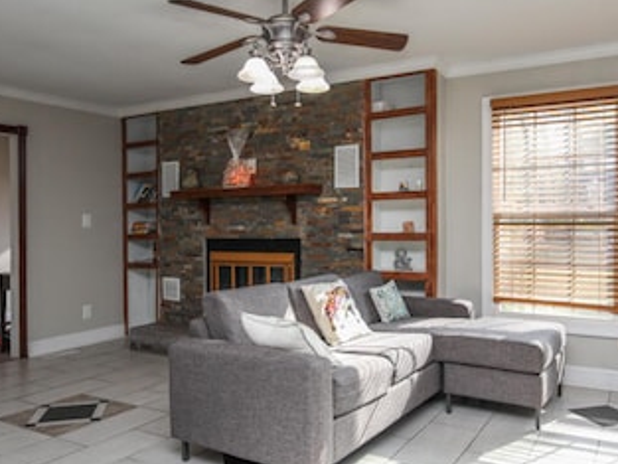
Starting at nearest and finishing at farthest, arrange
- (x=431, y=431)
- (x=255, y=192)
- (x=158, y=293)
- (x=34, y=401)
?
(x=431, y=431) < (x=34, y=401) < (x=255, y=192) < (x=158, y=293)

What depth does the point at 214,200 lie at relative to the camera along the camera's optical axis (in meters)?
5.98

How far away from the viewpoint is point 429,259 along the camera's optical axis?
15.3 feet

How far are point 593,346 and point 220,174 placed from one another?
12.3 ft

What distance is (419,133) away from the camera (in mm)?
4885

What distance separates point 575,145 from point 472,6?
1535mm

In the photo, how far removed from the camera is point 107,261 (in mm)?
6430

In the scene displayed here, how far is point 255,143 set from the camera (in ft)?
18.4

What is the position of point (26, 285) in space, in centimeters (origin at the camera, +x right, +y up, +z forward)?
(-267, -51, 563)

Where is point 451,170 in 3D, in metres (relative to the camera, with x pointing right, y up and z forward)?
(1.19, 0.51, 4.77)

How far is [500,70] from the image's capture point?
4.58 m

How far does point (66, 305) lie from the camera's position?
599cm

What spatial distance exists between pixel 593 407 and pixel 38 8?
4320 mm

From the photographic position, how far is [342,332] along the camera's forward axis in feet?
11.7

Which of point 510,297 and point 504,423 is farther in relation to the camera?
point 510,297

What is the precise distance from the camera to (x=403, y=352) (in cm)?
328

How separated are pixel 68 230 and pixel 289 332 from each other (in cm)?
402

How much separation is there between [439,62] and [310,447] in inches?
128

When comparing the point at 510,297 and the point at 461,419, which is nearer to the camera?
the point at 461,419

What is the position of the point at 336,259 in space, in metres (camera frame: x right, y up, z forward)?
(0.26, -0.24, 5.10)

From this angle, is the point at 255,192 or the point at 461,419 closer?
the point at 461,419

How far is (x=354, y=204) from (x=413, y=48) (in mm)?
1382

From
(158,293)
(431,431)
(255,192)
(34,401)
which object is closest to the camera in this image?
(431,431)
